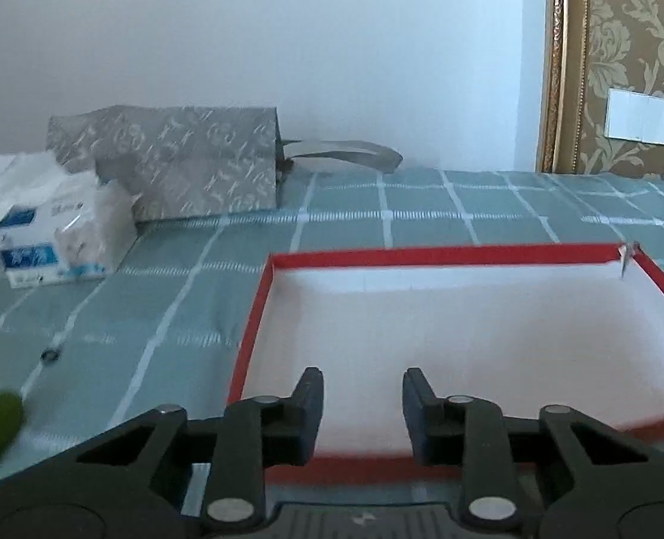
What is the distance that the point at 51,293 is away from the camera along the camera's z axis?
14.89 inches

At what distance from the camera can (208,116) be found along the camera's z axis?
46.8cm

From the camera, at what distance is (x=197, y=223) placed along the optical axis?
19.63 inches

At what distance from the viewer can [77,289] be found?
0.383 m

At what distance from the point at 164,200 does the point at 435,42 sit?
1.727ft

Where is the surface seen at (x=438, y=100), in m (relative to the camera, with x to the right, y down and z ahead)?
(0.187, -0.302, 0.741)

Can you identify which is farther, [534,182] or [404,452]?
[534,182]

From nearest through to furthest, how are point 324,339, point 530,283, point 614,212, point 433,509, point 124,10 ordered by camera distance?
point 433,509
point 324,339
point 530,283
point 614,212
point 124,10

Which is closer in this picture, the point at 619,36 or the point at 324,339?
the point at 324,339

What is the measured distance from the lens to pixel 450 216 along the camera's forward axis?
0.484 m

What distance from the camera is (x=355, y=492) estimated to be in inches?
7.97

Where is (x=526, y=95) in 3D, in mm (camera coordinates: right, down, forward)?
(342, -313, 699)

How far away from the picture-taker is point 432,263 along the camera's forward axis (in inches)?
13.96

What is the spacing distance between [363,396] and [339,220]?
26.2 centimetres

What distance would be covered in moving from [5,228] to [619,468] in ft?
1.602

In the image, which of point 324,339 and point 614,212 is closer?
point 324,339

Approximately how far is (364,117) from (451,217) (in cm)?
35.6

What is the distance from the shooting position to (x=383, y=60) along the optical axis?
712mm

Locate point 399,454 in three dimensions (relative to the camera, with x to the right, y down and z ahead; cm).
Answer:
(2.9, 8.2, 18.5)

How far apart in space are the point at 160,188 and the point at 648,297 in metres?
0.512

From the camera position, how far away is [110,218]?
1.327 ft

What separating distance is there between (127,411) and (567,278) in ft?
1.176

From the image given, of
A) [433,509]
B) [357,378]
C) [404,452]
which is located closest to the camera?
[433,509]
